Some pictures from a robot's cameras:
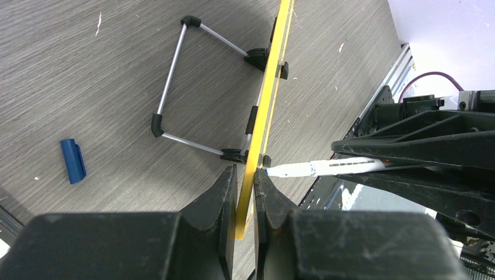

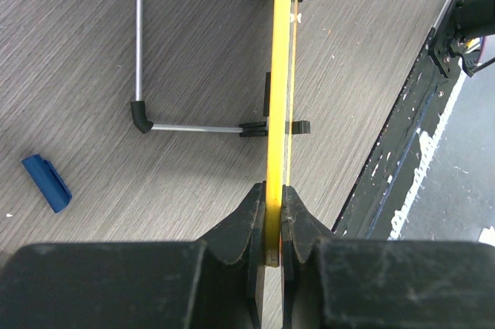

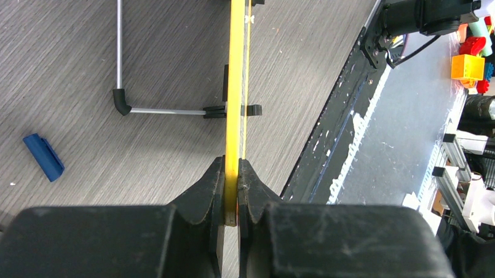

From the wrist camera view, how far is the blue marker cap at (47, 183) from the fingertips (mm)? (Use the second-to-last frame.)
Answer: 169 millimetres
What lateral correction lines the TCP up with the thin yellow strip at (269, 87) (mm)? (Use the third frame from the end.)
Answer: right by 15 millimetres
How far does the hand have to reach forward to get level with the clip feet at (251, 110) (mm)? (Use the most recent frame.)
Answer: 146 millimetres
